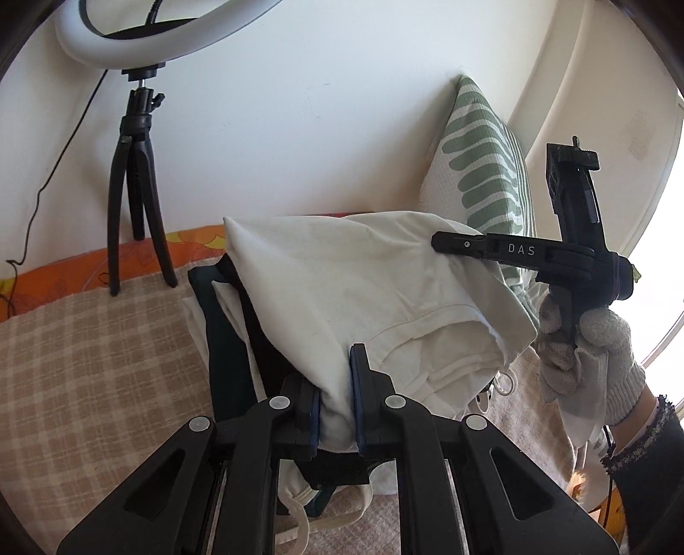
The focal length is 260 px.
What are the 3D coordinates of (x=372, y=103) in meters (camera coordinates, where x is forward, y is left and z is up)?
(0.378, -0.062, 0.313)

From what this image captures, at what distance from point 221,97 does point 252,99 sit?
42 millimetres

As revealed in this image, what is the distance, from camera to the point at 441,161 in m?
0.494

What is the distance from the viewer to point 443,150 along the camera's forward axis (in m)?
0.484

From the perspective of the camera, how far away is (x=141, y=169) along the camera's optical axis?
0.180 meters

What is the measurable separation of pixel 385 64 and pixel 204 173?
34.0 centimetres

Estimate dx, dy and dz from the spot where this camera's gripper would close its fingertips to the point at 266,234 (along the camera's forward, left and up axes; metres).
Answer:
(0.029, 0.044, 0.065)

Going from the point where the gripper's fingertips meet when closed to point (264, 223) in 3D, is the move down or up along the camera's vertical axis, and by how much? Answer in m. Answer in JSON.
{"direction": "up", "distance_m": 0.073}

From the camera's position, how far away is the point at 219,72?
210 mm

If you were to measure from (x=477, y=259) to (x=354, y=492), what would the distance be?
21.0 cm

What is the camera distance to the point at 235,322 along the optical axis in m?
0.176

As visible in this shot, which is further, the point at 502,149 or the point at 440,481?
the point at 502,149

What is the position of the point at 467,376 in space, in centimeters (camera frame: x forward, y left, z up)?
(17.9, -10.3, -7.4)

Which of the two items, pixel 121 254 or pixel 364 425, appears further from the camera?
pixel 121 254

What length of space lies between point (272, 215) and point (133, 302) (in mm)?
283

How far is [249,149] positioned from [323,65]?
16.5cm

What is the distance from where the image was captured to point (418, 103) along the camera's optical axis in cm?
43.1

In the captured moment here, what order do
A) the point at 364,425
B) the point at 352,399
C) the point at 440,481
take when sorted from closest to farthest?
the point at 440,481 → the point at 364,425 → the point at 352,399

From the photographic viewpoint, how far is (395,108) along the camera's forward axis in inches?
16.23

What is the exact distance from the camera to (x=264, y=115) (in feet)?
0.959

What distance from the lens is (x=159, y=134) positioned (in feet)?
0.719

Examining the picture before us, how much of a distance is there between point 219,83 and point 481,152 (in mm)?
503

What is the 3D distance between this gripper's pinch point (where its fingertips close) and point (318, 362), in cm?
3.2

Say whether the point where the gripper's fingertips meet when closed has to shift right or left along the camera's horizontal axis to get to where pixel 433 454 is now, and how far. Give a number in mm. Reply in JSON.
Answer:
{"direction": "right", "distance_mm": 25}

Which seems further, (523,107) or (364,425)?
(523,107)

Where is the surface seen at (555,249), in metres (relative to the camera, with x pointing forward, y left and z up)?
(0.129, -0.145, 0.022)

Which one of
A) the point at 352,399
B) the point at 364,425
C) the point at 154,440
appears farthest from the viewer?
the point at 154,440
